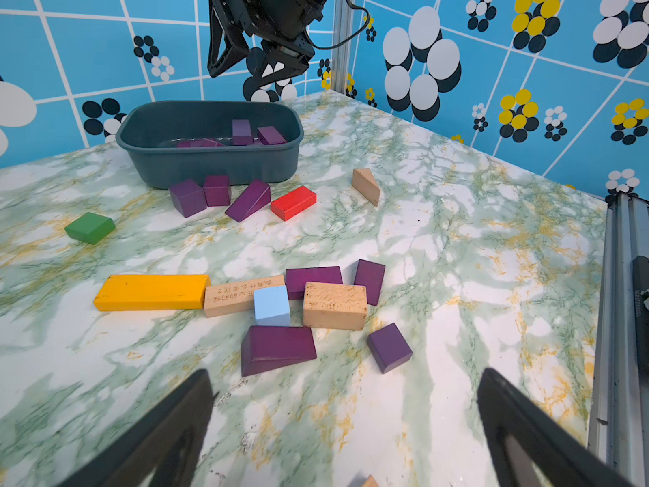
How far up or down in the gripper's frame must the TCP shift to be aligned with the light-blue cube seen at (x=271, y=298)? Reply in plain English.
Go 7.9 cm down.

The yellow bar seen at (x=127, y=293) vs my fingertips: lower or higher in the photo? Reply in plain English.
In the photo, the yellow bar seen at (x=127, y=293) appears higher than the fingertips.

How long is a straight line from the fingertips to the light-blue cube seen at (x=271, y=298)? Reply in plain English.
It measures 16.9 cm.

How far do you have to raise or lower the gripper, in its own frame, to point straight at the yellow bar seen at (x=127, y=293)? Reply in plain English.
Shift 7.7 cm down.

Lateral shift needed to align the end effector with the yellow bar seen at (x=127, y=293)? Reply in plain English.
19.8 cm to the left, more or less.

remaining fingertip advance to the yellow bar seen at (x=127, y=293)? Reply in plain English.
About 13.9 cm.

